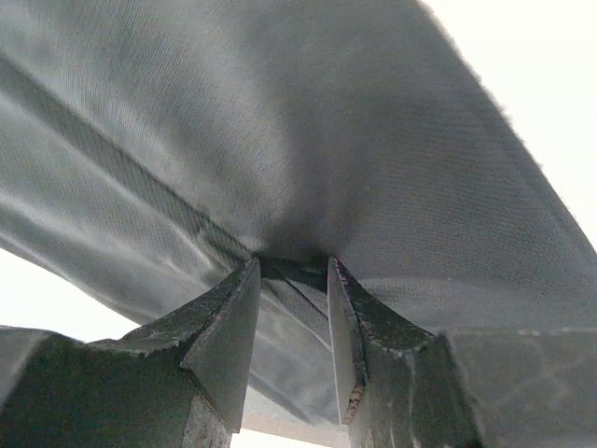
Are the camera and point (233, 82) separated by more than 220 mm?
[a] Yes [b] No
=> [b] No
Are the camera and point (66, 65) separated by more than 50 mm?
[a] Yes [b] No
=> [a] Yes
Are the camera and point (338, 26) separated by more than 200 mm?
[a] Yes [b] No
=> [b] No
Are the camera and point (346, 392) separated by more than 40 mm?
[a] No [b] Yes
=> [b] Yes
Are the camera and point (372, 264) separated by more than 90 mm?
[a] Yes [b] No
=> [a] Yes
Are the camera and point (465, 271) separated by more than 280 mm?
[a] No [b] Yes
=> [a] No
